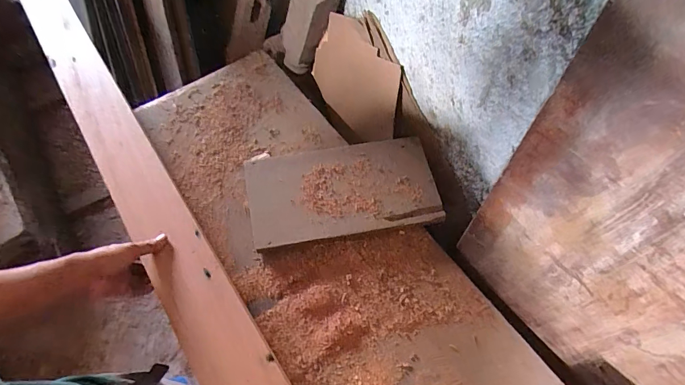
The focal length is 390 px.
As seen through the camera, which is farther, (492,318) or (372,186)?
(372,186)

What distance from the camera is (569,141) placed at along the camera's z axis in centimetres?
40.6

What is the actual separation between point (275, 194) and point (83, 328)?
1.24 meters

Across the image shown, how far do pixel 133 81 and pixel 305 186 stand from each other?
1.04 meters

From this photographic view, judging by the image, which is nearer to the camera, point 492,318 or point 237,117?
point 492,318

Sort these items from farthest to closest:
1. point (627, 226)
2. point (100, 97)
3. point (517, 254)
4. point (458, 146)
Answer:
point (100, 97)
point (458, 146)
point (517, 254)
point (627, 226)

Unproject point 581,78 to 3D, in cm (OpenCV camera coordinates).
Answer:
(22.4, -10.7, 36.0)

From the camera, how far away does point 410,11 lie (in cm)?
64.8

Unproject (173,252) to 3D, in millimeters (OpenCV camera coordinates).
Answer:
(-296, 105, 675)

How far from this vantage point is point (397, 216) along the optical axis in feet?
2.37

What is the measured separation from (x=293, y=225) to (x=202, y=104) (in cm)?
38.8

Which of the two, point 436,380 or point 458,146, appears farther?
point 458,146

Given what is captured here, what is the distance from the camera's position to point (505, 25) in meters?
0.49

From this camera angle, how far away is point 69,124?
174.2 centimetres

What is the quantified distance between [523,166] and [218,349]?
0.51 m

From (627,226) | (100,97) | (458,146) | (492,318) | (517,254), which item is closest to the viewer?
(627,226)

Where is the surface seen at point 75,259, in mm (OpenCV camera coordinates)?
(-390, 98, 562)

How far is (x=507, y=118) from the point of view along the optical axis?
1.892 feet

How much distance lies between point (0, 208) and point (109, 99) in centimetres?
61.2

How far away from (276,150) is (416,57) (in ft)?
1.12

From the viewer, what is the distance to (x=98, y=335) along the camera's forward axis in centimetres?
146.4

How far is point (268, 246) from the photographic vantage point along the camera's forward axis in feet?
2.29

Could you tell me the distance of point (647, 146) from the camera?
0.35 metres
